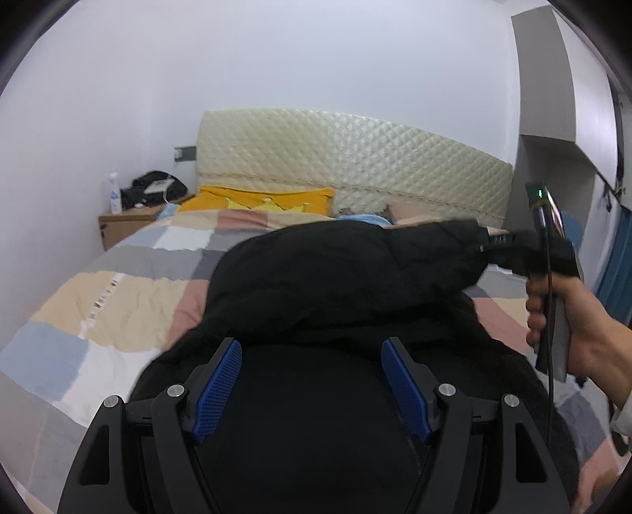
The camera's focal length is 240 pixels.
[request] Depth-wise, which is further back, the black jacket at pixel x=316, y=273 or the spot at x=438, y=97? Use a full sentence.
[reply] In terms of distance to the camera, between the black jacket at pixel x=316, y=273 and the spot at x=438, y=97 the larger belongs to the spot at x=438, y=97.
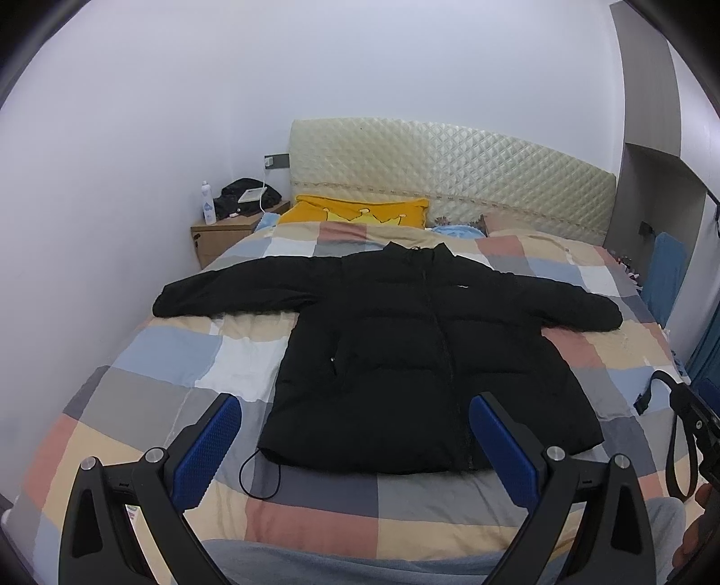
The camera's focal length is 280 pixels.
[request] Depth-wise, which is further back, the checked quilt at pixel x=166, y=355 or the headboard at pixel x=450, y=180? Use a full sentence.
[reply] In terms of distance to the camera, between the checked quilt at pixel x=166, y=355 and the headboard at pixel x=450, y=180 the larger belongs to the headboard.
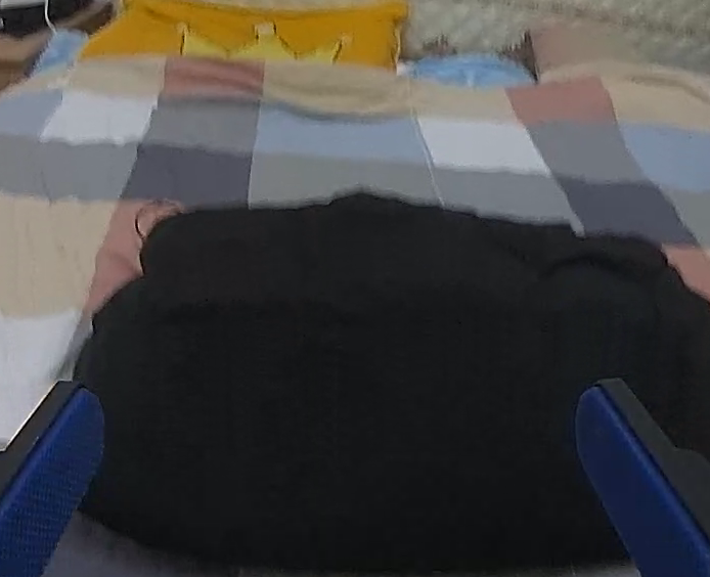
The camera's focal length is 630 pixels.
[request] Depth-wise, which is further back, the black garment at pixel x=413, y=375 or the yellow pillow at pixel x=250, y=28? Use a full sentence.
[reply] In terms of distance to the camera, between the black garment at pixel x=413, y=375 and the yellow pillow at pixel x=250, y=28 the larger belongs to the yellow pillow.
